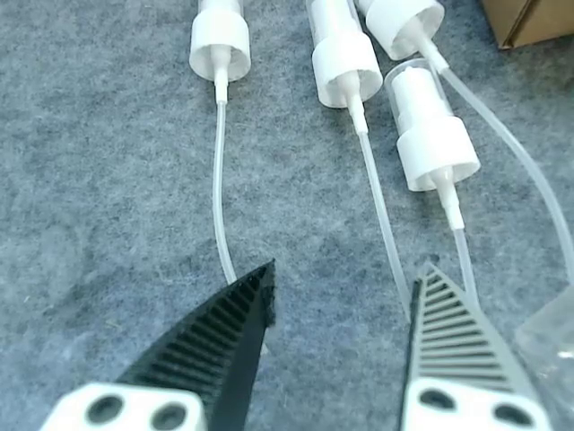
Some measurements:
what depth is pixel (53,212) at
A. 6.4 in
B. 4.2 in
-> A. 6.4 in
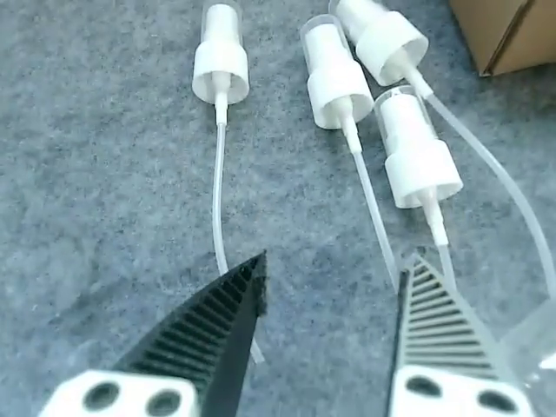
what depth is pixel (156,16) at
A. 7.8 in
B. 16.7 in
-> A. 7.8 in
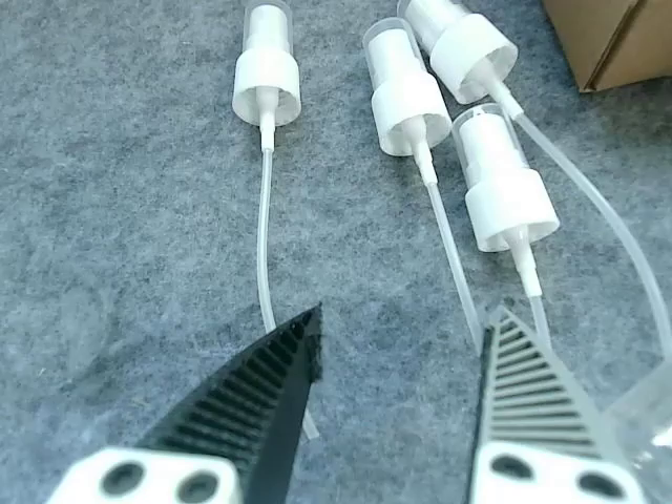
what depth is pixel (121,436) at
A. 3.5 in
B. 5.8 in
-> B. 5.8 in
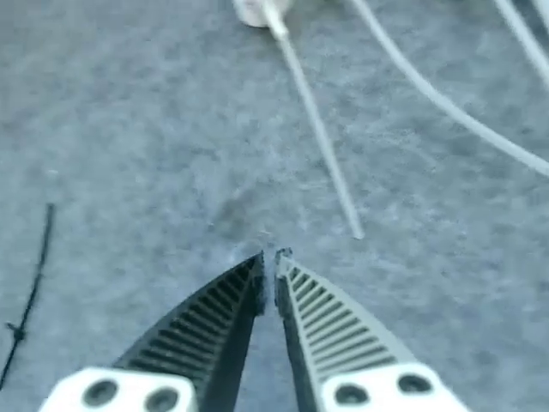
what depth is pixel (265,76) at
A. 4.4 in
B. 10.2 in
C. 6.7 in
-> C. 6.7 in
